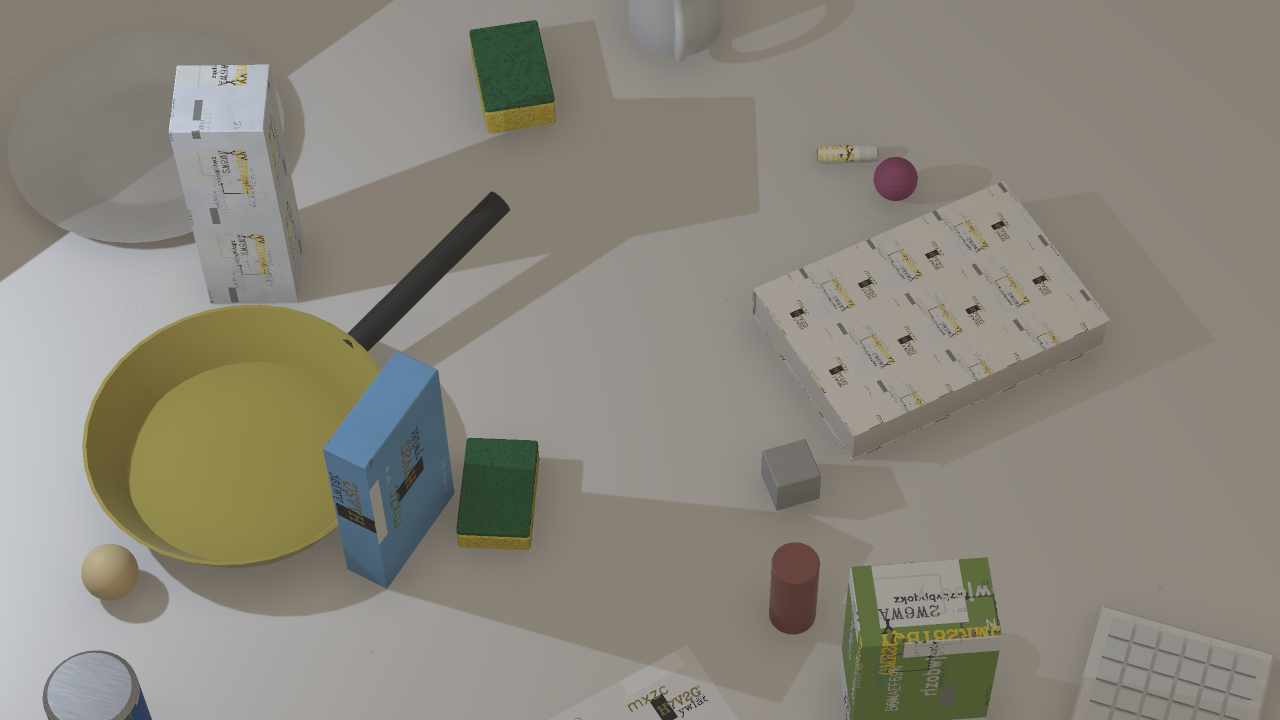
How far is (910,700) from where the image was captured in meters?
1.893

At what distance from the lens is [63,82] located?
2.306 m

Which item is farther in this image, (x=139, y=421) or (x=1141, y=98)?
(x=1141, y=98)

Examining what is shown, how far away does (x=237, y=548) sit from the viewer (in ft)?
6.717

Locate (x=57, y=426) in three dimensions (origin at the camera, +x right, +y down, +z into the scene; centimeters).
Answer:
(-46.1, 5.3, 211.9)

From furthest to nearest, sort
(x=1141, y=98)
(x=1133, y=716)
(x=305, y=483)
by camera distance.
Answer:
(x=1141, y=98), (x=305, y=483), (x=1133, y=716)

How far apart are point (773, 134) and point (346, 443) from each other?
55.6cm

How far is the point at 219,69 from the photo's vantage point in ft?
6.693

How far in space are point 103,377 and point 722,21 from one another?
0.623 m

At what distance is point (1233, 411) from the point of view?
2111 mm

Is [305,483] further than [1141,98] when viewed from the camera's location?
No

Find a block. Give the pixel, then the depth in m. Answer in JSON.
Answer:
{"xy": [790, 474], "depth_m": 2.042}

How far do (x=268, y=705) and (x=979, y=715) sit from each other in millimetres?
521

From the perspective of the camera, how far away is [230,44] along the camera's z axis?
234.6 centimetres

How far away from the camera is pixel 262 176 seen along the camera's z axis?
6.724 feet

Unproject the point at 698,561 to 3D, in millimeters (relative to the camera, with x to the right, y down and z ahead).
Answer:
(45, 154, 2040)

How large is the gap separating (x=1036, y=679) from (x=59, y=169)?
92.1 cm

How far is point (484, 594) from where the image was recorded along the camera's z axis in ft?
6.646
